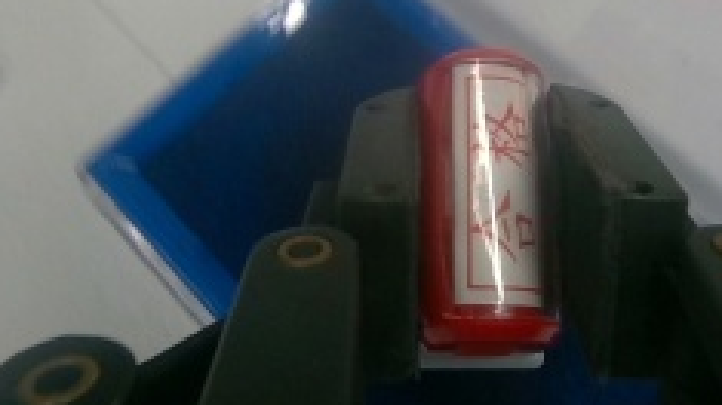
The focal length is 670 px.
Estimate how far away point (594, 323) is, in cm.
7.8
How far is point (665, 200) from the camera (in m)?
0.07
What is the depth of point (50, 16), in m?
0.18
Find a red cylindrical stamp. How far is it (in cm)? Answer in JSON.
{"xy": [483, 243], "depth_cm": 9.0}
